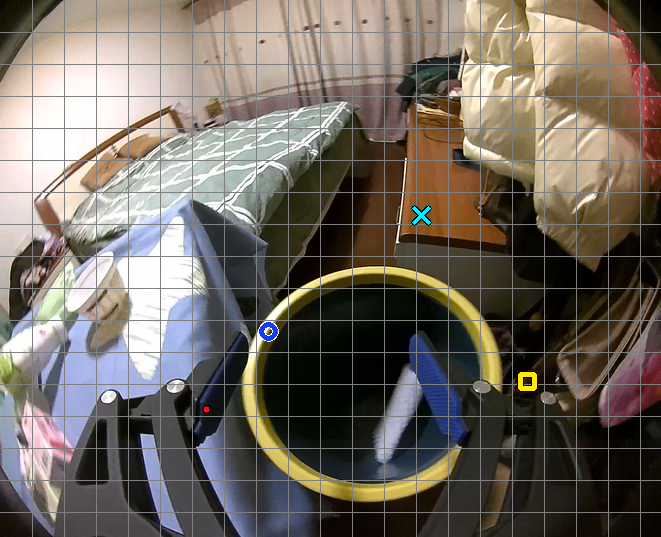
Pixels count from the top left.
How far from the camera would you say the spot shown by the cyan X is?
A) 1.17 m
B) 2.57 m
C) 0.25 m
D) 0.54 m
D
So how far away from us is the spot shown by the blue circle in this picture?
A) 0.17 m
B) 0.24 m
B
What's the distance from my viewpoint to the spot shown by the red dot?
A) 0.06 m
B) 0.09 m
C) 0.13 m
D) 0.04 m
A
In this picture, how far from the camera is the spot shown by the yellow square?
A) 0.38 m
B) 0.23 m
A
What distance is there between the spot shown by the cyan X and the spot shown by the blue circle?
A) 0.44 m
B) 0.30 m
A
